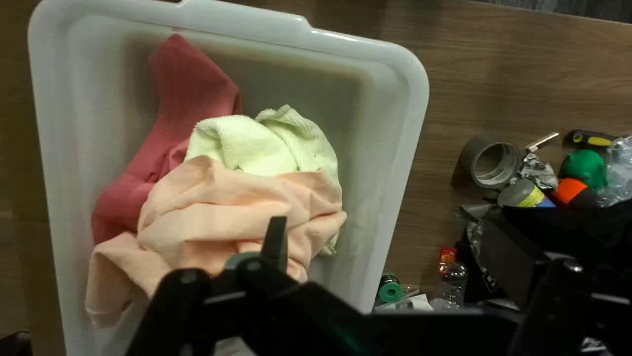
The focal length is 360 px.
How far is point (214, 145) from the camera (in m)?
0.295
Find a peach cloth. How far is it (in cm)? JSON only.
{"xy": [217, 212], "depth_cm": 25.4}
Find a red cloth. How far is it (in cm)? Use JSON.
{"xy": [190, 88], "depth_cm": 31.9}
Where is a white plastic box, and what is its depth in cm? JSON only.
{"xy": [419, 88], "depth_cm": 26.1}
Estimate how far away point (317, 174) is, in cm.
28.8
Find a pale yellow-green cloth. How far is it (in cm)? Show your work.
Pixel: (276, 143)
Endpoints: (194, 127), (333, 150)
Apparent size = √((333 − 194)² + (150 − 127)²) = 141 px
Actual size ≈ 12.0 cm
Depth = focal length × actual size / apparent size = 360 × 12.0 / 141 = 30.6 cm
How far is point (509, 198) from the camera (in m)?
0.667
